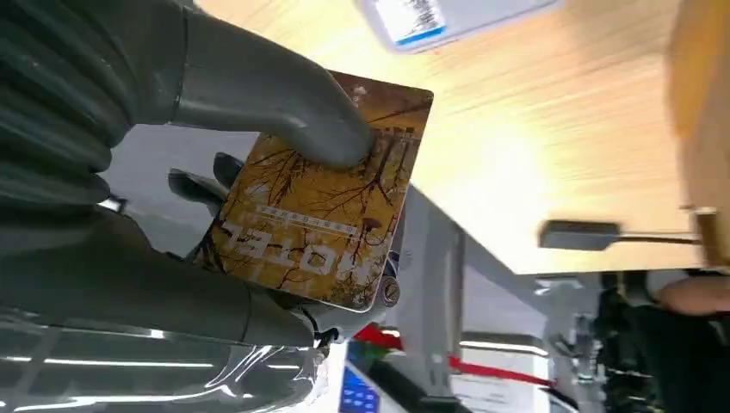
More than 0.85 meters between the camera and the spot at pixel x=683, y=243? No
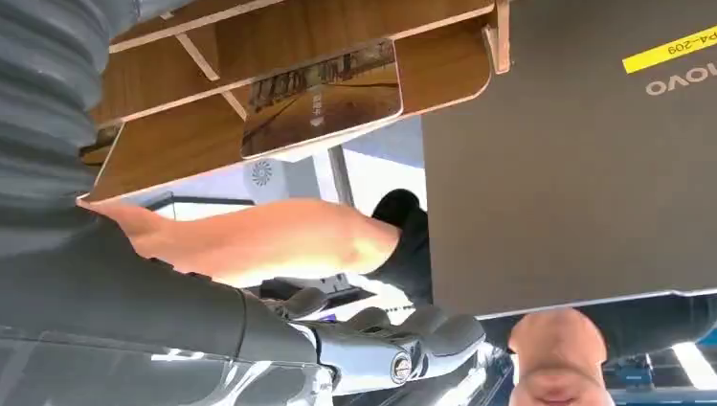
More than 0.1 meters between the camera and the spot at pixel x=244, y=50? Yes
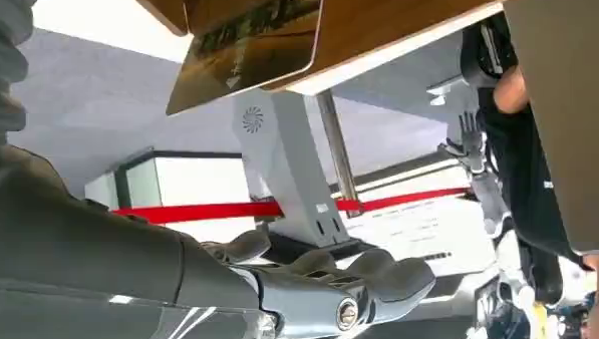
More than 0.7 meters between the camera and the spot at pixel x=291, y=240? Yes
